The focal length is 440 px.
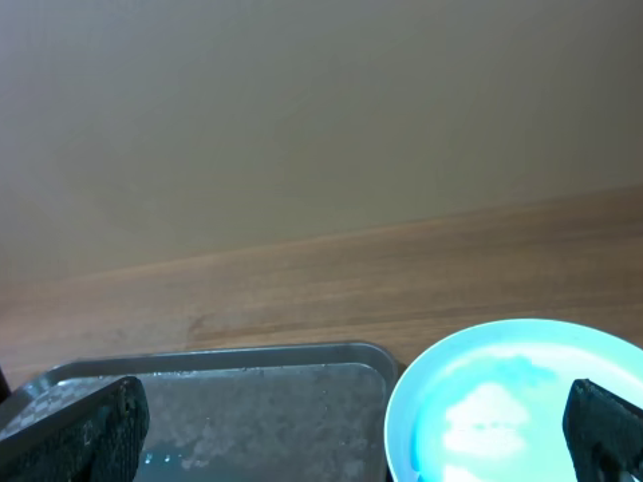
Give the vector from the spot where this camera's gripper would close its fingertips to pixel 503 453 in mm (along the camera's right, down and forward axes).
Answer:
(105, 97, 164)

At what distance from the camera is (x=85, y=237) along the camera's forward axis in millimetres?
751

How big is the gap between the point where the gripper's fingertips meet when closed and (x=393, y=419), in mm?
218

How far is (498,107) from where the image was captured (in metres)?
0.519

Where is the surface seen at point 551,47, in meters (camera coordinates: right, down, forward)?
(0.264, -0.222, 0.475)

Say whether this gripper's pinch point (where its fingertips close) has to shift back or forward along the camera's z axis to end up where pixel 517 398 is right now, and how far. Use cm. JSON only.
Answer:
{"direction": "forward", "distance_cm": 19.5}

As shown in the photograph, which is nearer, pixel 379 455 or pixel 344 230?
pixel 379 455

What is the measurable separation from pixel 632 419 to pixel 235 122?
0.589 meters

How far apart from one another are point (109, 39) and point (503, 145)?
20.74 inches

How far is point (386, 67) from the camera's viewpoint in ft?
1.722

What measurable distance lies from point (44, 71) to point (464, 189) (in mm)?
596

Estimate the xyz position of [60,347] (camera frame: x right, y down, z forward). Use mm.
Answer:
(-324, 133, 568)

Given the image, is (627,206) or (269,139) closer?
(627,206)

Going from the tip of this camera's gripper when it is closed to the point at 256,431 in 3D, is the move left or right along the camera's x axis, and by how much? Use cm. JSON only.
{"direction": "left", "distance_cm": 5.7}

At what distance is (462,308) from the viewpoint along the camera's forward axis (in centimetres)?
41.0

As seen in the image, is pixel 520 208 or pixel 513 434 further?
pixel 520 208

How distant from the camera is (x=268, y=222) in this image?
666mm

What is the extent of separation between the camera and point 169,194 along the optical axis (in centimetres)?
67.8

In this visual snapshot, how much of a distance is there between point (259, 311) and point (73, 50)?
431mm

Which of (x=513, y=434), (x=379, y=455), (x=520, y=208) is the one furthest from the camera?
(x=520, y=208)

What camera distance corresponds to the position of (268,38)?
1.763 ft

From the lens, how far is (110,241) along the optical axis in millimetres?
746

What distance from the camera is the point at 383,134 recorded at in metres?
0.565

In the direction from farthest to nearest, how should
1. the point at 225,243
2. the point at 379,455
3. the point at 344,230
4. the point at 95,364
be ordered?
the point at 225,243 → the point at 344,230 → the point at 95,364 → the point at 379,455

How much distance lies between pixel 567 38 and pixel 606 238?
231mm

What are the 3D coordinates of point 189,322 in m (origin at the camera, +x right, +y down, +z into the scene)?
(-0.157, 0.097, 0.536)
